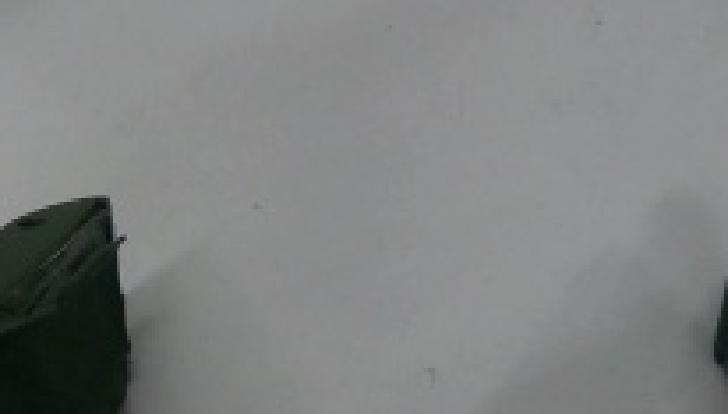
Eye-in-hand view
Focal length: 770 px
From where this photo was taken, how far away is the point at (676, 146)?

4.6 inches

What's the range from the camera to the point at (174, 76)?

4.9 inches

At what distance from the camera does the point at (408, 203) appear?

4.5 inches

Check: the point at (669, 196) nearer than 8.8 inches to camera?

yes

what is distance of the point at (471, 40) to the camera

5.0 inches

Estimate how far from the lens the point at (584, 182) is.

4.5 inches

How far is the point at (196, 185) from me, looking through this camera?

4.5 inches

